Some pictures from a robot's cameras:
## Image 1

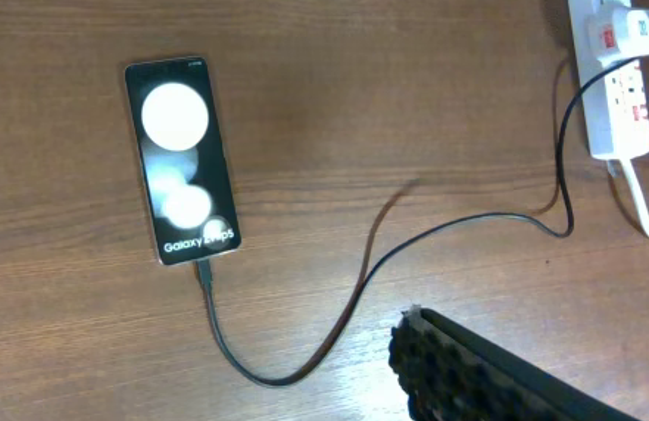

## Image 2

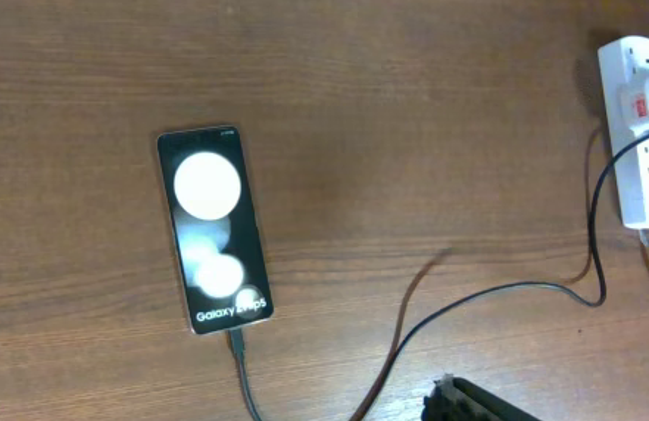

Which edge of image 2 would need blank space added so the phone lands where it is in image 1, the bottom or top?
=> bottom
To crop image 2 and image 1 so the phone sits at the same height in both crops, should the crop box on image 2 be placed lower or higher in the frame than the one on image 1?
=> lower
